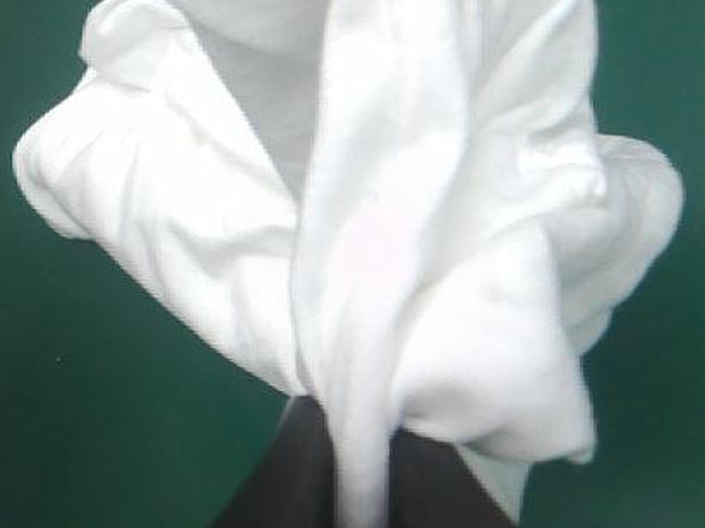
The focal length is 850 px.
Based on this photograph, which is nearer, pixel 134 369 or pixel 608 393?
pixel 608 393

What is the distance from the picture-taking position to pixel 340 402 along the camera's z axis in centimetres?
11.1

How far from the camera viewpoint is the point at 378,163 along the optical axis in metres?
0.127

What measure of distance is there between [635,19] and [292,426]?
0.763ft

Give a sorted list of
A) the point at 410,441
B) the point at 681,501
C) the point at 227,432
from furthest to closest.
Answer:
the point at 227,432 → the point at 681,501 → the point at 410,441

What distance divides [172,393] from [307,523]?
0.293 metres

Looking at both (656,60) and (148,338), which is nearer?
(656,60)

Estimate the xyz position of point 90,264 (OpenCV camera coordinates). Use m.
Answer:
(-0.126, 0.000, 0.406)

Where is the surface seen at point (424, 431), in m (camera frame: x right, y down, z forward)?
(0.010, 0.022, 0.114)

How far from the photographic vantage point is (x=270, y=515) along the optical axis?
8.7cm

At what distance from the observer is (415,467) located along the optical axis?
0.315 ft

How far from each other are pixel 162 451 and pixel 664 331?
0.211 m

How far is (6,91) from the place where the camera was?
18.32 inches

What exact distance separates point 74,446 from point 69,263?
8.8cm

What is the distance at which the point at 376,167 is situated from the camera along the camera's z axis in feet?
0.417

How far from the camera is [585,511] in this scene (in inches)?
10.79

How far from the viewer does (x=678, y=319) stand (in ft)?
0.877

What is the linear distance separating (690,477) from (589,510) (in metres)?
0.033

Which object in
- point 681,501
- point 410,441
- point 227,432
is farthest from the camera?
point 227,432

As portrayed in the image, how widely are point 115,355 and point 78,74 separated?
0.491 ft

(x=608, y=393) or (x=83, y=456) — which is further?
(x=83, y=456)

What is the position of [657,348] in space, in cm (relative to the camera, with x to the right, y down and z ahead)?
(9.6, 2.6, 26.9)

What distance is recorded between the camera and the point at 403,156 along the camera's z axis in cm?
12.7
